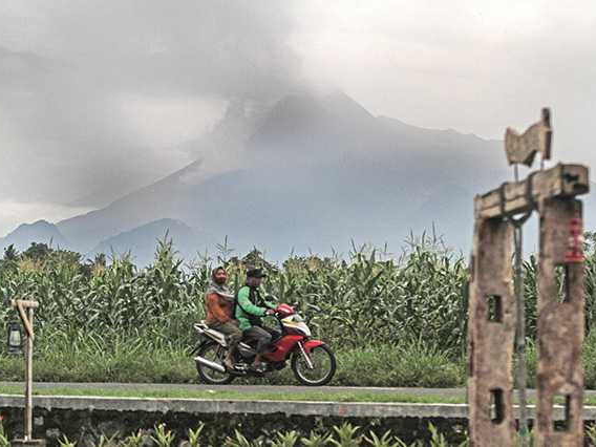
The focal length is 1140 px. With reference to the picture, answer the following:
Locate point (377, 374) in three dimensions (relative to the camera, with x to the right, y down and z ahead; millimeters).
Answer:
(1180, 2243, 16915)

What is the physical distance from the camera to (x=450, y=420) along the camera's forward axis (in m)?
12.1

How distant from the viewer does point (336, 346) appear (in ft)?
62.3

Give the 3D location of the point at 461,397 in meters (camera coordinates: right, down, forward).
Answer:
(2.03, 2.16, 14.14)

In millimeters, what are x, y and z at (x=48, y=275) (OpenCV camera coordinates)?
(-4716, 983, 21531)

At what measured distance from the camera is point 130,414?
12.9 meters

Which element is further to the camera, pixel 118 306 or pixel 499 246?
pixel 118 306

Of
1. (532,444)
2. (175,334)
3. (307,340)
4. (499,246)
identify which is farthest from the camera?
(175,334)

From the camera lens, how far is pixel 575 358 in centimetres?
638

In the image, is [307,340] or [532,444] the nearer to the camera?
[532,444]

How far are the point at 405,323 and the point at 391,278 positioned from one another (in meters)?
1.09

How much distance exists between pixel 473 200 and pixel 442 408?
4.95 metres

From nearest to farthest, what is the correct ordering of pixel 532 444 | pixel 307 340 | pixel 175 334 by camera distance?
1. pixel 532 444
2. pixel 307 340
3. pixel 175 334

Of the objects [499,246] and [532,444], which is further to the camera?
[532,444]

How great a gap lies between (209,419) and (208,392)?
1633mm

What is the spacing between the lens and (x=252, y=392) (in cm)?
1490

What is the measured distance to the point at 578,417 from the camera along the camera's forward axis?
6.48m

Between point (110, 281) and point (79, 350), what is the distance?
1.96m

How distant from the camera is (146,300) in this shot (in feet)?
67.2

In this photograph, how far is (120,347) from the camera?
757 inches

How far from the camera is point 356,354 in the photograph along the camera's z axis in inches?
696

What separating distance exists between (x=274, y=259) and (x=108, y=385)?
5580mm

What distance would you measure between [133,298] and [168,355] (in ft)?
6.87
